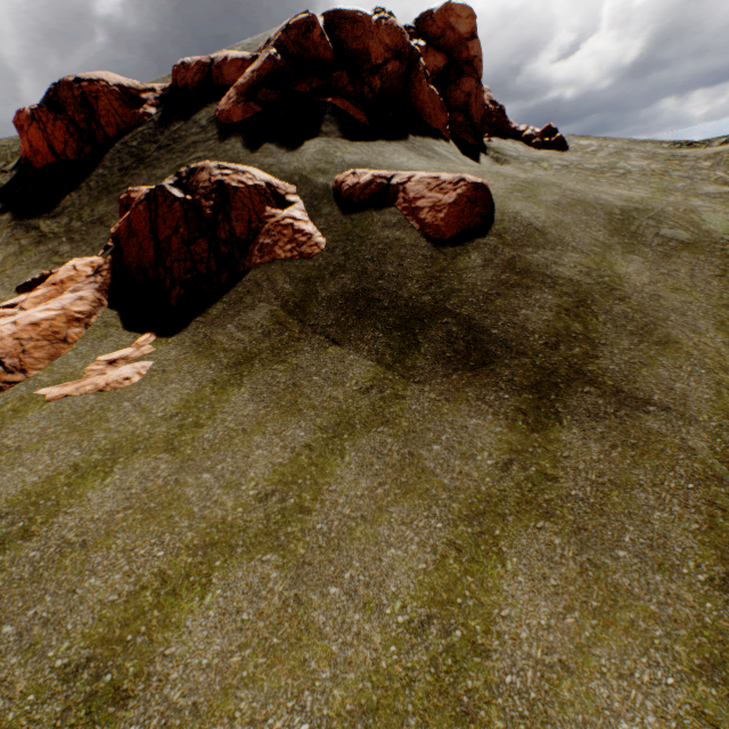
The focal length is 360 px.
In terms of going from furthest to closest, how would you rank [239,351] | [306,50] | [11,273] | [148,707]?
[306,50] > [11,273] > [239,351] > [148,707]

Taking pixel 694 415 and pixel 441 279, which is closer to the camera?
pixel 694 415

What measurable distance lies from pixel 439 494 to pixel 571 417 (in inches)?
123

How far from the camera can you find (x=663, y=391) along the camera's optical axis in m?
7.31

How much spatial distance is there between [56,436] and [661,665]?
1063 centimetres

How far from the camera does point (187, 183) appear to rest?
11.9 meters

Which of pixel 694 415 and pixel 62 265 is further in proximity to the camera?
pixel 62 265

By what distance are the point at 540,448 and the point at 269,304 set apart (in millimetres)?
7481

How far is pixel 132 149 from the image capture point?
56.1 feet

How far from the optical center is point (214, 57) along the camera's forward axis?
1803cm

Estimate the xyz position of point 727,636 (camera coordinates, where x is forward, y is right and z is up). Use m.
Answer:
(4.70, 4.68, -3.51)

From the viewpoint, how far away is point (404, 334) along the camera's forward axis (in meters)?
8.79

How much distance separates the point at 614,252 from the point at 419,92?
13.5m

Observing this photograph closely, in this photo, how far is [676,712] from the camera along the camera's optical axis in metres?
4.18

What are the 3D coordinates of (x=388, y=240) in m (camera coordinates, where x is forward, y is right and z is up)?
(10.54, 0.71, 3.57)

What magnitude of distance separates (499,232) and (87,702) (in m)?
12.0

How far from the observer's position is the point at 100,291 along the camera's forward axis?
11289mm

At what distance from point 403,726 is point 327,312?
7.85 m

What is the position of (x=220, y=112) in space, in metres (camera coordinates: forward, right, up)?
(16.27, -6.43, 11.26)

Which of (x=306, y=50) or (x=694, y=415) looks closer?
(x=694, y=415)

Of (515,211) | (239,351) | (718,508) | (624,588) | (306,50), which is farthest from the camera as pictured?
(306,50)

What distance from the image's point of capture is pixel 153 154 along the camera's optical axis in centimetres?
1648

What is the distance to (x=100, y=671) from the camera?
176 inches
